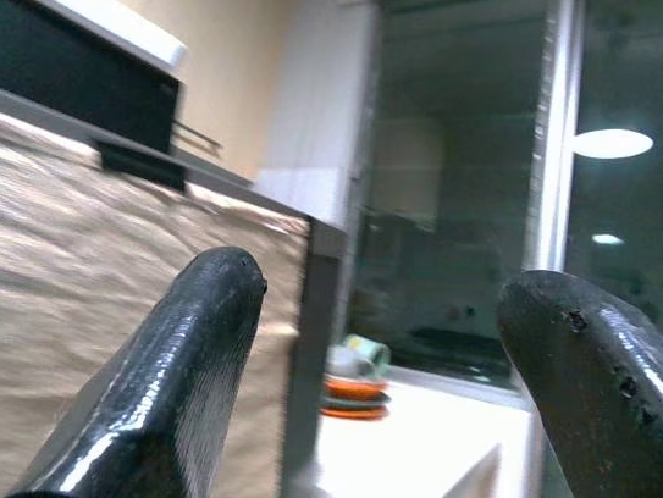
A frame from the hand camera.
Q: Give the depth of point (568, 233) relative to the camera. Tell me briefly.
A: 1.049 m from the camera.
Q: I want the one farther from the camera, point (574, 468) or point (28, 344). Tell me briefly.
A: Farther: point (28, 344)
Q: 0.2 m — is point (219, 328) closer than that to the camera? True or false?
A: True.
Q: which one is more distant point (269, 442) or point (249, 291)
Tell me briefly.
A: point (269, 442)
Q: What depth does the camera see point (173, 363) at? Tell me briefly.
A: Close to 0.061 m.
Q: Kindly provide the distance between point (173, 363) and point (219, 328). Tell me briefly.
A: Best guess: 0.012 m.
